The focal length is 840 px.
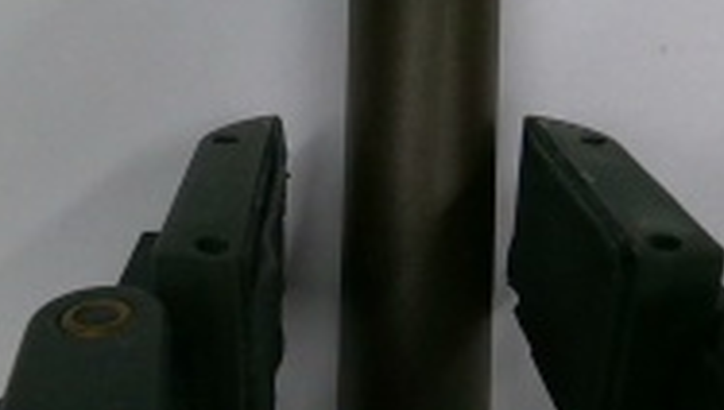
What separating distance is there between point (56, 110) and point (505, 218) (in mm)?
62

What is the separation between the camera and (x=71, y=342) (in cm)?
6.7

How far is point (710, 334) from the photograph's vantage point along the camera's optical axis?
74 millimetres

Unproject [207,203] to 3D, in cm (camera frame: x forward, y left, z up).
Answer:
(8.0, 1.5, 0.0)

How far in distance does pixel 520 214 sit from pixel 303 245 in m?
0.03

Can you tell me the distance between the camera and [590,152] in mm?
89

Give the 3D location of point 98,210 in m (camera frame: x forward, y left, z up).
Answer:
(0.114, 0.036, -0.001)

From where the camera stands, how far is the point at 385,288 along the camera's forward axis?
91 millimetres

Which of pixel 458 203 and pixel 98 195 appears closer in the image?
pixel 458 203

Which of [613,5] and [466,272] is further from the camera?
[613,5]

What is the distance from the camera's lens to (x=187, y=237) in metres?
0.07

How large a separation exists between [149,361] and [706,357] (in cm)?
4.7

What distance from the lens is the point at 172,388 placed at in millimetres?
68

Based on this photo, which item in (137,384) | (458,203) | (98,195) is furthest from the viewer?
(98,195)

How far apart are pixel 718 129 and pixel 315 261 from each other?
0.193 ft

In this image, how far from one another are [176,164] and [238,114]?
0.01m

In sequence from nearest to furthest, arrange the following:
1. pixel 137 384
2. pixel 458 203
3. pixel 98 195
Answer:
1. pixel 137 384
2. pixel 458 203
3. pixel 98 195

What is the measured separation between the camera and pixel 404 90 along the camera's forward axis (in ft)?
0.30

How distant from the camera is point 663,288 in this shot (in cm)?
7.2

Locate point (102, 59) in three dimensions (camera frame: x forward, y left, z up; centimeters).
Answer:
(11.3, 3.5, 2.0)

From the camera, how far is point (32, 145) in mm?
113

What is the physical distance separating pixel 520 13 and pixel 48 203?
0.07 metres
